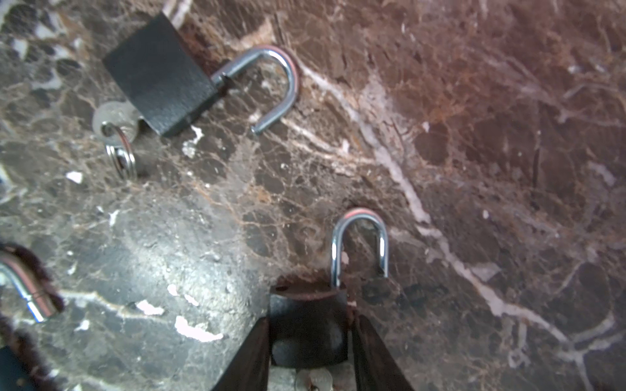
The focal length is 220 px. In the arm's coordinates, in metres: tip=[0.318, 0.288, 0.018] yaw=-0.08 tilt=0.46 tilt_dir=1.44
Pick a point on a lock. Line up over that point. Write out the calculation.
Lock: pixel (308, 325)
Spot straight below the gripper: (308, 328)
Gap right in the picture ≈ 0.001 m
Gap up in the picture ≈ 0.006 m
Picture right, in the arm's axes = (cos(yaw), sin(yaw)) = (cos(-0.08), sin(-0.08)) = (0.997, -0.080)
Picture up, in the arm's axes = (-sin(yaw), cos(yaw)) = (0.080, 0.997)
Move = gap right × picture right + gap up × picture up = 0.001 × (0.997, -0.080) + 0.006 × (0.080, 0.997) = (0.001, 0.006) m
New position = tip + move = (0.318, 0.288) + (0.001, 0.006) = (0.319, 0.294) m
Length of the move = √(0.001² + 0.006²) = 0.006 m
Lined up before the move (within 0.02 m)? 0.006 < 0.02, so yes
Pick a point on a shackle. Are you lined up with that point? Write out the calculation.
Shackle: pixel (359, 214)
Spot straight below the gripper: (308, 328)
Gap right in the picture ≈ 0.022 m
Gap up in the picture ≈ 0.046 m
Picture right, in the arm's axes = (cos(yaw), sin(yaw)) = (cos(-0.08), sin(-0.08)) = (0.997, -0.080)
Picture up, in the arm's axes = (-sin(yaw), cos(yaw)) = (0.080, 0.997)
Move = gap right × picture right + gap up × picture up = 0.022 × (0.997, -0.080) + 0.046 × (0.080, 0.997) = (0.026, 0.044) m
New position = tip + move = (0.318, 0.288) + (0.026, 0.044) = (0.344, 0.332) m
Length of the move = √(0.026² + 0.044²) = 0.051 m
Lined up (within 0.02 m)? 0.051 ≥ 0.02, so no
